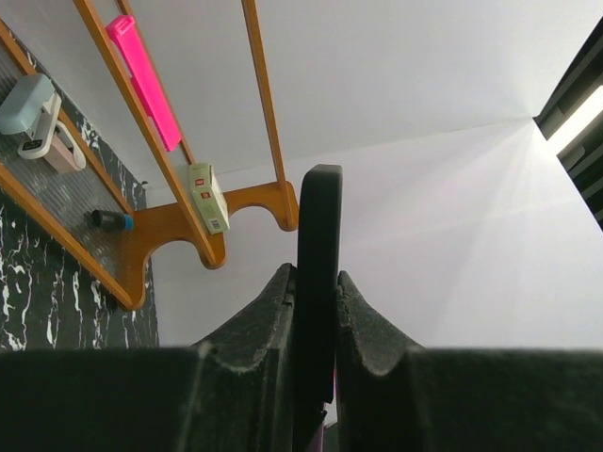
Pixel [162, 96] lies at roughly 45.9 cm from the camera.
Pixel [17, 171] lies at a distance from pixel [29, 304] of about 14.1 cm.
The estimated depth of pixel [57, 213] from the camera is 50.1 cm.
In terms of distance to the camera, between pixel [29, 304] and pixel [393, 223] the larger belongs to pixel [393, 223].
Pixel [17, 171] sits 44.3 cm from the camera.
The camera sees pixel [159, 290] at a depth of 86.0 cm.
